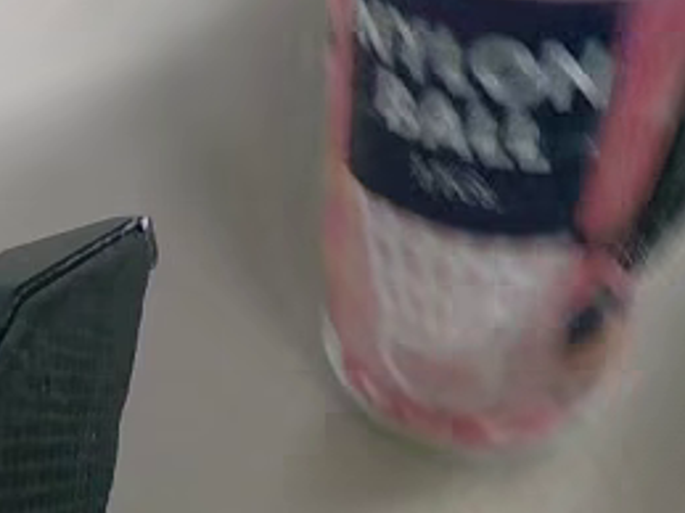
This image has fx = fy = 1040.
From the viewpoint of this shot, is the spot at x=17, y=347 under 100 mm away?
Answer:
Yes
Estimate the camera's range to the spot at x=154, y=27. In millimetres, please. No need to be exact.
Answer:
264
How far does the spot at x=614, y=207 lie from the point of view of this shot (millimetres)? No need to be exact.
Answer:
141
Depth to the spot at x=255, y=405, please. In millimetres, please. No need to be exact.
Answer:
185
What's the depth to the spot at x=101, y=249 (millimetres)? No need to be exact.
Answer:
94
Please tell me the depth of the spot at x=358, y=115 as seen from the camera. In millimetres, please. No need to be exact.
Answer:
140
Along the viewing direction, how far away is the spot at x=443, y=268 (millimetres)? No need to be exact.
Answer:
149
